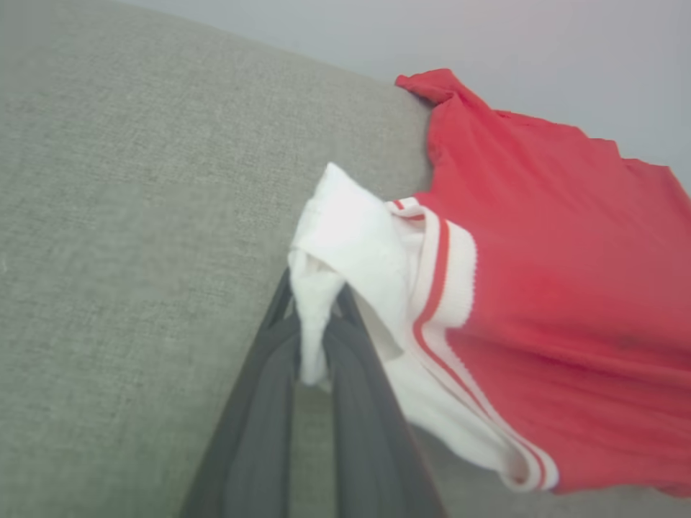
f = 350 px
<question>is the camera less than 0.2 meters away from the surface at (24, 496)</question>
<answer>Yep</answer>
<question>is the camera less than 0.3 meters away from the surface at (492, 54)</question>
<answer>Nope</answer>
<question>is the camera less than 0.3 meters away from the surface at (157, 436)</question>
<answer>Yep</answer>
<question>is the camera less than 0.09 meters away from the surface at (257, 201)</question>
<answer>Nope</answer>
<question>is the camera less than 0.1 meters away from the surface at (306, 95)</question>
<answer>Nope</answer>
